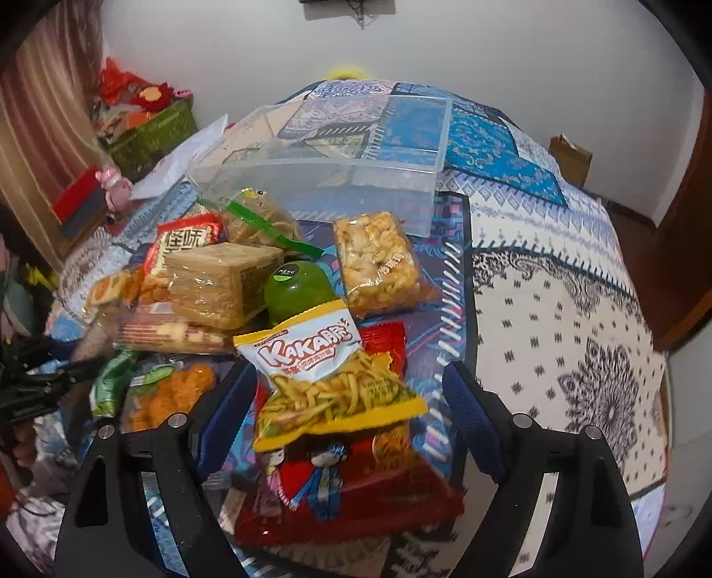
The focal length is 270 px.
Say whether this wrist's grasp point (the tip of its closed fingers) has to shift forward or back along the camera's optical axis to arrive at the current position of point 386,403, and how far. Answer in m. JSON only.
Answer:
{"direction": "back", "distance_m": 0.030}

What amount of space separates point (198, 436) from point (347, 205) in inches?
7.84

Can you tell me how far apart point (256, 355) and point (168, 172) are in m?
0.950

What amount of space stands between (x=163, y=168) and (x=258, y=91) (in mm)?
762

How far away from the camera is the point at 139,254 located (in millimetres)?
290

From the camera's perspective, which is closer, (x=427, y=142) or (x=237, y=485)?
(x=237, y=485)

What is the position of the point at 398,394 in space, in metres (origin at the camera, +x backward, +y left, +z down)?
(-0.104, -0.020, 0.040)

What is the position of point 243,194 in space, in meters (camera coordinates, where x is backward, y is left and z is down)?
(-0.208, 0.088, -0.084)

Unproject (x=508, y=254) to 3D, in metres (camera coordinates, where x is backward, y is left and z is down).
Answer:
(-0.198, -0.132, -0.034)

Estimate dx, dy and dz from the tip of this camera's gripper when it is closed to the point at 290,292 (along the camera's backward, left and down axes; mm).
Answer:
(-32, 35, -38)

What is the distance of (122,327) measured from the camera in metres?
0.160

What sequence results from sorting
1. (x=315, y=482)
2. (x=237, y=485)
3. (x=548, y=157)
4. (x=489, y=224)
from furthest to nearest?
(x=548, y=157) → (x=489, y=224) → (x=237, y=485) → (x=315, y=482)

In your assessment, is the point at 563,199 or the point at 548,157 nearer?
the point at 563,199

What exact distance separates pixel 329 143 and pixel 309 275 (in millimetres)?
265

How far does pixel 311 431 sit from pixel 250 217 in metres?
0.150

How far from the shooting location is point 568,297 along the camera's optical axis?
0.540 ft

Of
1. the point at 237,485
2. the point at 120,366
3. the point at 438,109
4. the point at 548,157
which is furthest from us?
the point at 548,157

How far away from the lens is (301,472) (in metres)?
0.093

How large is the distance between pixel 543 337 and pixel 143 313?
0.937 ft

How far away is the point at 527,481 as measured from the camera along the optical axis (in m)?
0.045

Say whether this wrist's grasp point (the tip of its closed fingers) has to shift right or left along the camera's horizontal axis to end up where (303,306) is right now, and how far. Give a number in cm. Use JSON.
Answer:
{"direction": "left", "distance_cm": 2.7}

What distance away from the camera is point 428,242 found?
219 mm

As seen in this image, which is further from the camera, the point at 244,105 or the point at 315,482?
the point at 244,105

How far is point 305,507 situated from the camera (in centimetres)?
8.1

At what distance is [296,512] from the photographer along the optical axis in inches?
3.12

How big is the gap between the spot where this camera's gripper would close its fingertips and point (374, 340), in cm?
3.4

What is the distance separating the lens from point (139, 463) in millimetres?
50
